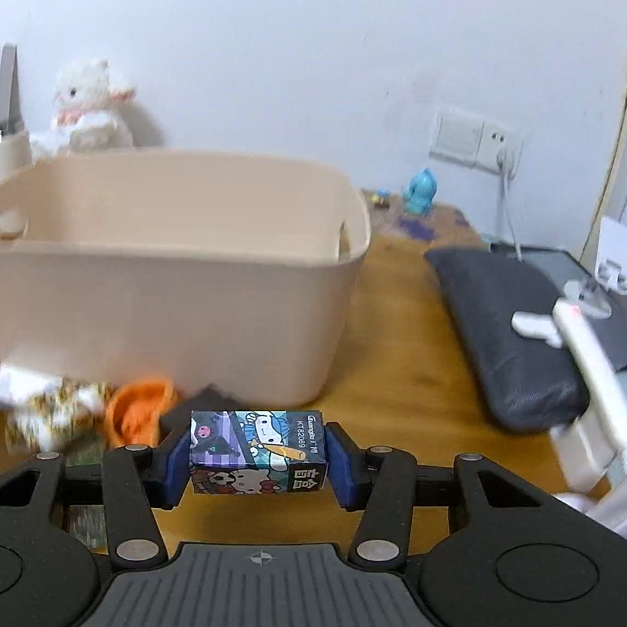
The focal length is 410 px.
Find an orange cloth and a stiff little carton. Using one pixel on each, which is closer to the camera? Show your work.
Orange cloth: at (133, 411), depth ~ 23.8 cm
Stiff little carton: at (240, 450), depth ~ 12.7 cm
Comparison: 12.7 < 23.8
Answer: stiff little carton
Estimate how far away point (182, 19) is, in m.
0.518
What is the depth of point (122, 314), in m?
0.210
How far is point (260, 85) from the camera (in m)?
0.583
